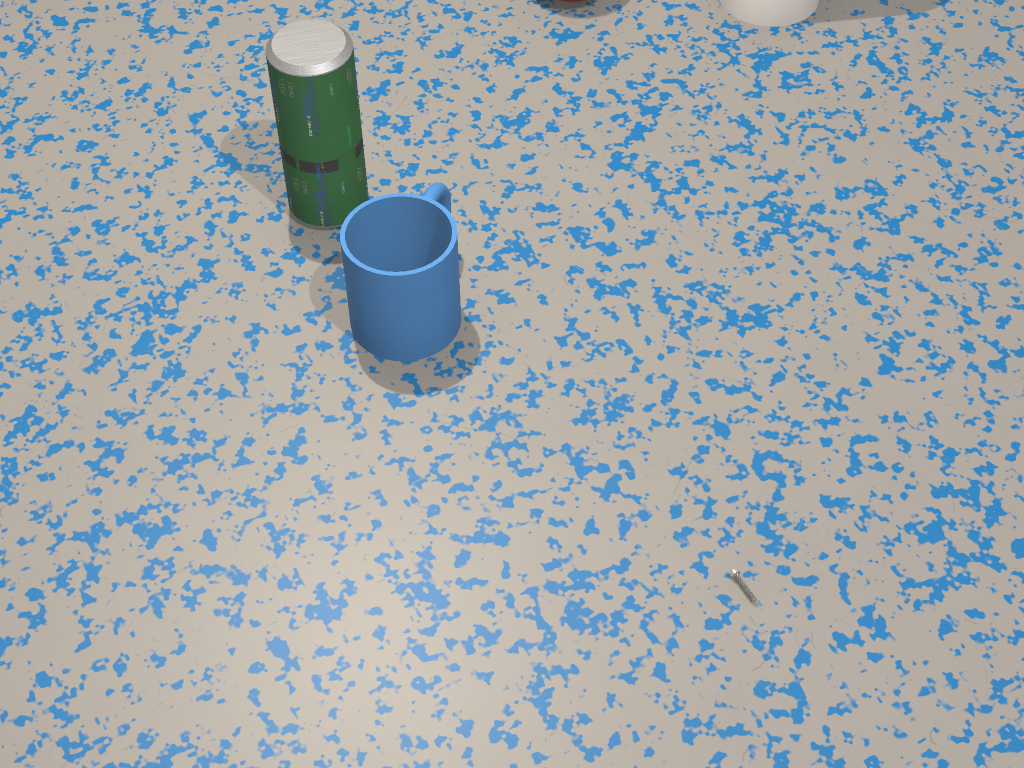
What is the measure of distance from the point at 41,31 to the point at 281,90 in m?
0.316

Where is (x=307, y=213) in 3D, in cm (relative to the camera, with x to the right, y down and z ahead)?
(-13.3, -11.1, 106.5)

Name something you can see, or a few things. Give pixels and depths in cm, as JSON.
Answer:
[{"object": "can", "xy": [318, 120], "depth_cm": 100.3}]

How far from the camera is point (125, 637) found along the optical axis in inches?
34.52

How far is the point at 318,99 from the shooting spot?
0.991m

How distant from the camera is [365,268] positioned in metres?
0.948

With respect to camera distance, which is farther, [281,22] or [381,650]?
[281,22]

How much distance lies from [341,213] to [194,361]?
0.142m

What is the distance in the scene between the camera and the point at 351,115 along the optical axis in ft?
3.335

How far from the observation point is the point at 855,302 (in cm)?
103.1

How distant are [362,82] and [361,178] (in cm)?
14.0

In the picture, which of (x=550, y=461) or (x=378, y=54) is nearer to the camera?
(x=550, y=461)

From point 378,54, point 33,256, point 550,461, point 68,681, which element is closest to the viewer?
point 68,681

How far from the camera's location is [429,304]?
0.970m

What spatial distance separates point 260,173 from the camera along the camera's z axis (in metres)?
1.112

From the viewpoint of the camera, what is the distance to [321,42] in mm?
990

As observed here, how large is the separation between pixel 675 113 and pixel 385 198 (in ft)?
0.861

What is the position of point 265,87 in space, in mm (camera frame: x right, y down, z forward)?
(-176, -212, 1171)
